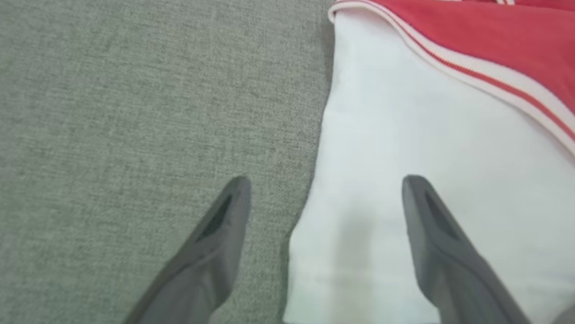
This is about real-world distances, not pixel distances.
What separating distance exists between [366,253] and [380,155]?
36mm

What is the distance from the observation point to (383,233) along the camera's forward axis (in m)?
0.132

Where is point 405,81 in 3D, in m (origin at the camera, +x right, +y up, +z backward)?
(0.047, 0.032, -0.150)

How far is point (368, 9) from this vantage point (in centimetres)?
15.7

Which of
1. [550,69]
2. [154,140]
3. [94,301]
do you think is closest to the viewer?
[94,301]

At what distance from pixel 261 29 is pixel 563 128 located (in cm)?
13.0

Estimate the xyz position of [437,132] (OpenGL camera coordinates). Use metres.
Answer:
(0.057, 0.011, -0.141)

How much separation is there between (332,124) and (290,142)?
0.018 metres

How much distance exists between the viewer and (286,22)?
0.177m

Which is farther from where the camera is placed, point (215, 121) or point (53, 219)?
point (215, 121)

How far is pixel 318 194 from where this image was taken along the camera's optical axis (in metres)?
0.133

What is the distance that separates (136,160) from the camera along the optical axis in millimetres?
128

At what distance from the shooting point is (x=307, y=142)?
0.145 metres

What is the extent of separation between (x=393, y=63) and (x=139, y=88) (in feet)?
0.316

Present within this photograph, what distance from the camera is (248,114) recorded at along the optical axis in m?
0.145

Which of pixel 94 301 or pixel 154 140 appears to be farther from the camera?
pixel 154 140

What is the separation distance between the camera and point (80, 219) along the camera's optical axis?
0.383ft
